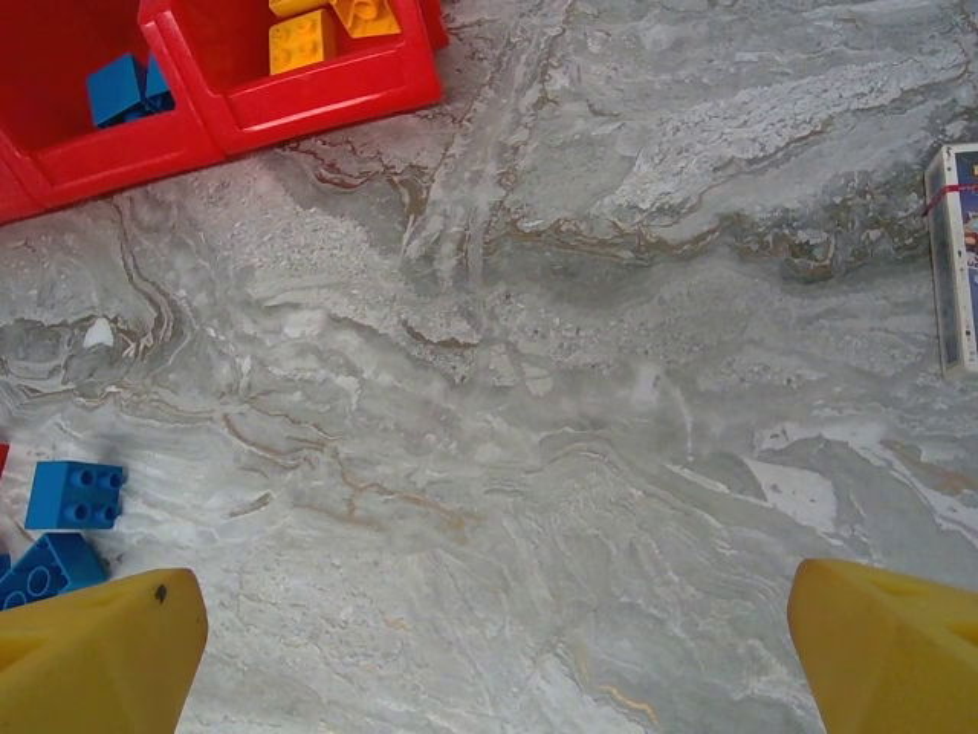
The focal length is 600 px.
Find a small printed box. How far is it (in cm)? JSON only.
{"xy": [952, 172], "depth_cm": 22.1}
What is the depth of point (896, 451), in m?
0.218
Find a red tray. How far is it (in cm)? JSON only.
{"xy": [216, 38], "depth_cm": 30.0}
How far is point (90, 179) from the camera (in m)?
0.324
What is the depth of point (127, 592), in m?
0.081
